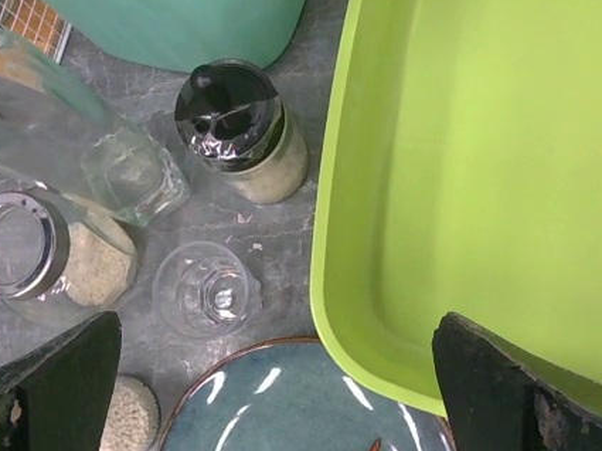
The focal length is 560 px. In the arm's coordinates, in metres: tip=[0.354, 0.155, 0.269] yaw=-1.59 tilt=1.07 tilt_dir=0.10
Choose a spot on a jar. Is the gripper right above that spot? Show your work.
Jar: pixel (44, 254)
Going straight down, the gripper lands at: (342, 342)
Offset right in the picture ≈ -0.178 m
Offset up in the picture ≈ 0.056 m
Picture right, in the arm's axes = (cos(yaw), sin(yaw)) = (cos(-1.59), sin(-1.59)) = (-0.019, -1.000)
Picture up, in the arm's axes = (-sin(yaw), cos(yaw)) = (1.000, -0.019)
Move = offset right × picture right + offset up × picture up = -0.178 × (-0.019, -1.000) + 0.056 × (1.000, -0.019) = (0.059, 0.177) m
Goal = tip + move = (0.354, 0.155) + (0.059, 0.177) = (0.413, 0.332) m
Length of the move = √(0.059² + 0.177²) = 0.187 m
Lined up (within 0.02 m)? 0.187 ≥ 0.02, so no
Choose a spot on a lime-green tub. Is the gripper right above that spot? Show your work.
Lime-green tub: pixel (531, 151)
Going straight down, the gripper lands at: (342, 342)
Offset right in the picture ≈ 0.128 m
Offset up in the picture ≈ 0.131 m
Picture right, in the arm's axes = (cos(yaw), sin(yaw)) = (cos(-1.59), sin(-1.59)) = (-0.019, -1.000)
Picture up, in the arm's axes = (-sin(yaw), cos(yaw)) = (1.000, -0.019)
Move = offset right × picture right + offset up × picture up = 0.128 × (-0.019, -1.000) + 0.131 × (1.000, -0.019) = (0.129, -0.130) m
Goal = tip + move = (0.354, 0.155) + (0.129, -0.130) = (0.483, 0.025) m
Length of the move = √(0.129² + (-0.130)²) = 0.183 m
Lined up (within 0.02 m)? 0.183 ≥ 0.02, so no
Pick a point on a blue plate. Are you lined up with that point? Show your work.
Blue plate: pixel (274, 417)
Going straight down, the gripper lands at: (342, 342)
Offset right in the picture ≈ -0.057 m
Offset up in the picture ≈ -0.049 m
Picture right, in the arm's axes = (cos(yaw), sin(yaw)) = (cos(-1.59), sin(-1.59)) = (-0.019, -1.000)
Picture up, in the arm's axes = (-sin(yaw), cos(yaw)) = (1.000, -0.019)
Move = offset right × picture right + offset up × picture up = -0.057 × (-0.019, -1.000) + (-0.049) × (1.000, -0.019) = (-0.048, 0.058) m
Goal = tip + move = (0.354, 0.155) + (-0.048, 0.058) = (0.306, 0.213) m
Length of the move = √((-0.048)² + 0.058²) = 0.075 m
Lined up (within 0.02 m)? 0.075 ≥ 0.02, so no
